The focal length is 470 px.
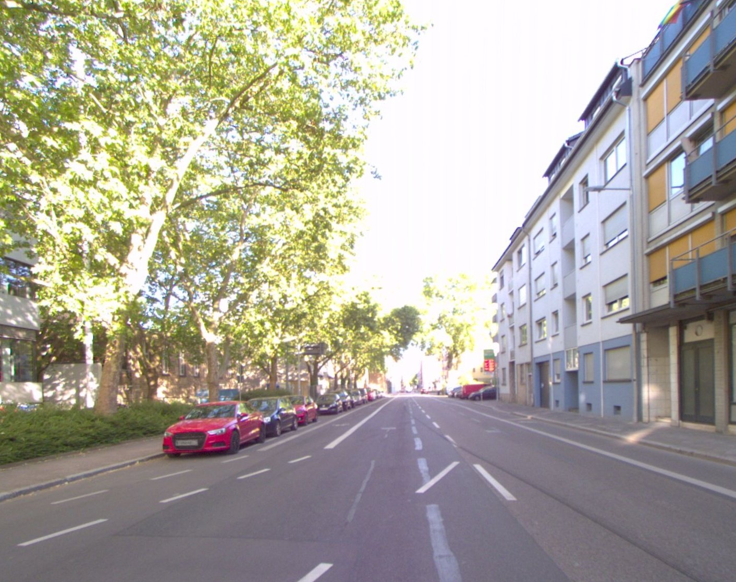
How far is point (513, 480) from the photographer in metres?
7.75

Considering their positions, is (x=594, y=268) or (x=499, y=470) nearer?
(x=499, y=470)

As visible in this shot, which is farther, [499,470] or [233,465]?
[233,465]

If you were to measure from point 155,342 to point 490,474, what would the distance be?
3726cm

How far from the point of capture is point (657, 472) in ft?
27.2

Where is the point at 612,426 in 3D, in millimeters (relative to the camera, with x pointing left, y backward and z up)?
(-9096, -16327, -4938)

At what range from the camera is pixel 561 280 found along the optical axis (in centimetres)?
2627

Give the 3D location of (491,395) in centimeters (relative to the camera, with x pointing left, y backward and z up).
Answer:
(-1421, -5193, -1182)

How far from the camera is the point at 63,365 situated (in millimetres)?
38243

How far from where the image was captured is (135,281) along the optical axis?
15.9m

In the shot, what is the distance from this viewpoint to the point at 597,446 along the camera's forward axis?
12.1 meters

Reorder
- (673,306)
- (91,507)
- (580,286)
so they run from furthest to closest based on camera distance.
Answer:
(580,286) → (673,306) → (91,507)

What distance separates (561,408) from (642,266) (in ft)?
36.6

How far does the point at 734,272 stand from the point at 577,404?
638 inches

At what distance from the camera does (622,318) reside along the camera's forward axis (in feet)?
60.0

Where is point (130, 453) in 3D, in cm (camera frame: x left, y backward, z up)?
(670, -1330, -464)

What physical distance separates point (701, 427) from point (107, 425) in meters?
17.6

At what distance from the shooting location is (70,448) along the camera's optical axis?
12.2m

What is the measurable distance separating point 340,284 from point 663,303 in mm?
20227

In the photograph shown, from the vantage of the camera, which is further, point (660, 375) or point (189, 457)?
point (660, 375)

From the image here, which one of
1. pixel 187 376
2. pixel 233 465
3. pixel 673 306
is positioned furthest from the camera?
pixel 187 376

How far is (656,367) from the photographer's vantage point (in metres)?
16.0

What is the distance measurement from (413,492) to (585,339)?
705 inches
